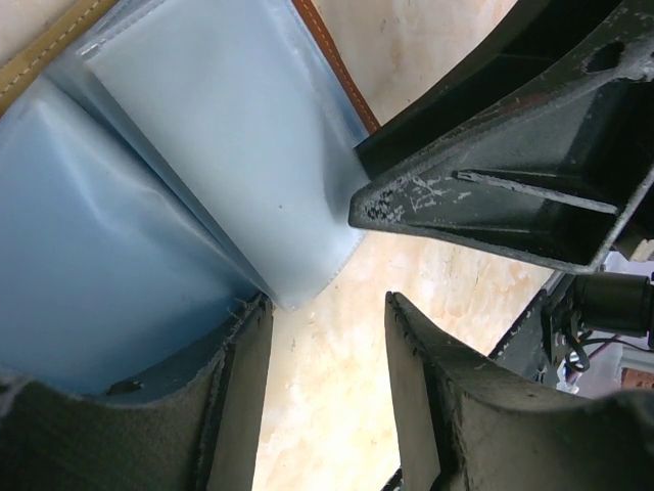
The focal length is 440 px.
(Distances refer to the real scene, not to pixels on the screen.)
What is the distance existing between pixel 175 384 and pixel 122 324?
0.049 meters

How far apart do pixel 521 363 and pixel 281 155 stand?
1.036ft

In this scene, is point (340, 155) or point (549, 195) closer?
point (549, 195)

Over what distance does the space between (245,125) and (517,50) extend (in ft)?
0.296

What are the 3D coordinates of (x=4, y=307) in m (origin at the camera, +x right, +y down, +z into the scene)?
(-0.071, 0.014, 0.096)

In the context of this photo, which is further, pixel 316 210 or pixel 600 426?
pixel 316 210

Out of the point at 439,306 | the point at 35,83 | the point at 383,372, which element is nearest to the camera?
the point at 35,83

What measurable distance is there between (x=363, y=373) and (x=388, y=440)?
0.048 m

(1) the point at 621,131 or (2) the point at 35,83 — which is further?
(1) the point at 621,131

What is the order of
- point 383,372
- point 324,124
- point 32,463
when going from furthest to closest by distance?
point 383,372 → point 324,124 → point 32,463

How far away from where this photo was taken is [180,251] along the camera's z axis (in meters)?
0.123

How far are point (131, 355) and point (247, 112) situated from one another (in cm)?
7.6

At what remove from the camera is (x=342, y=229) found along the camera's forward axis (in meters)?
0.163

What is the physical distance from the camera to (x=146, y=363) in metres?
0.123

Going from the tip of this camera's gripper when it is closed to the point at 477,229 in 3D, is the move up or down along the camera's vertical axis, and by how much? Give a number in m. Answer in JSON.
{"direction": "up", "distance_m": 0.025}

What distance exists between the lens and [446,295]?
26.1cm

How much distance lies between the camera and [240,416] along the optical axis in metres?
0.095

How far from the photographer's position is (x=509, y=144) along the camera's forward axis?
128mm

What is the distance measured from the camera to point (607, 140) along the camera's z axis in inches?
5.11

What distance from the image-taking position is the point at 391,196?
0.444 ft

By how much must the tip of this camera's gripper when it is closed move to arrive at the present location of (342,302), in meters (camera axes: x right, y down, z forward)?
(0.007, 0.005, 0.041)

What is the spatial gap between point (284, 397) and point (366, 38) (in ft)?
0.495

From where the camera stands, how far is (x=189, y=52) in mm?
113

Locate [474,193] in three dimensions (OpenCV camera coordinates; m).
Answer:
(0.046, -0.016, 0.138)

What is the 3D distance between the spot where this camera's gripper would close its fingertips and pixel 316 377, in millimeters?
47

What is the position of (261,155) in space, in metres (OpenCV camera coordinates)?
(-0.020, -0.028, 0.136)

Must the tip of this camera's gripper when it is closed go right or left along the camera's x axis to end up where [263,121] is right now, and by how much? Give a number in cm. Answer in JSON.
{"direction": "left", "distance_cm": 1.9}
